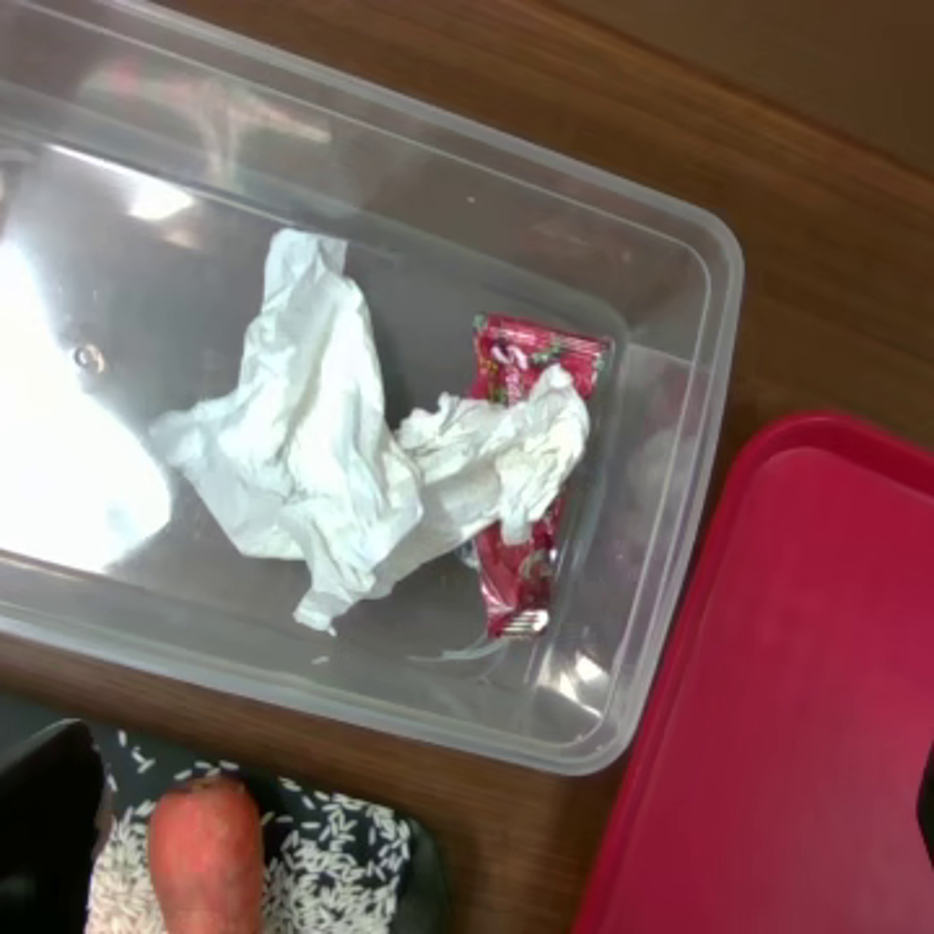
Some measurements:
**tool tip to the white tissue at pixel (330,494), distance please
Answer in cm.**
22.2

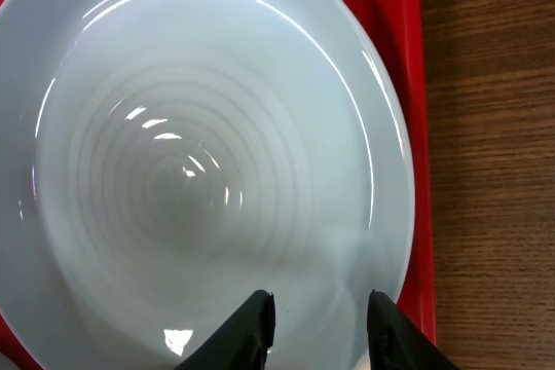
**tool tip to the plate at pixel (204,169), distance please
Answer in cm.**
7.0

